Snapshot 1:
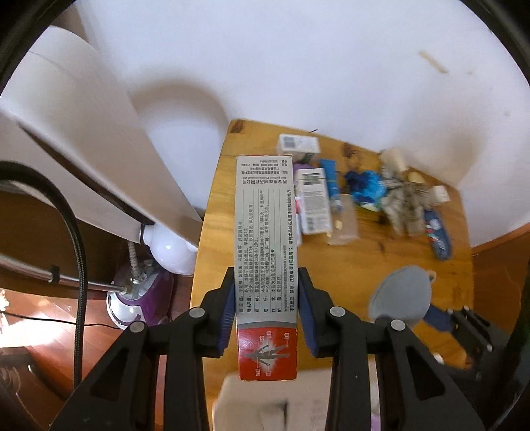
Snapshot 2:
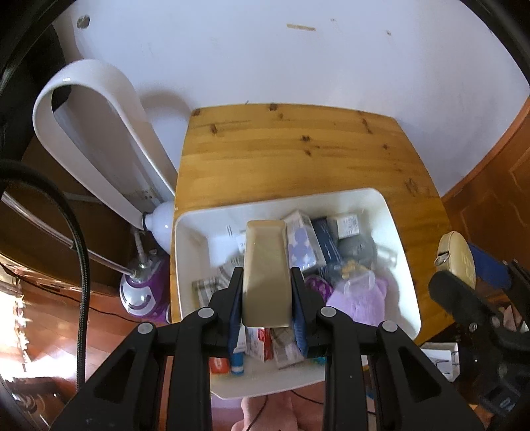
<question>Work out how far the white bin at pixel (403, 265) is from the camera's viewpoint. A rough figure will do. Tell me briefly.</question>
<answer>The white bin at pixel (403, 265) sits about 24 centimeters away.</answer>
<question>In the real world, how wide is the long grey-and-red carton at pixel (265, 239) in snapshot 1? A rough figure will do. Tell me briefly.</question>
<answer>That'd be about 3 centimeters.</answer>
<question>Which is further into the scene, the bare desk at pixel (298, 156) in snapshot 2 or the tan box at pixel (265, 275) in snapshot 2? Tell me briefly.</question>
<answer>The bare desk is further away.</answer>
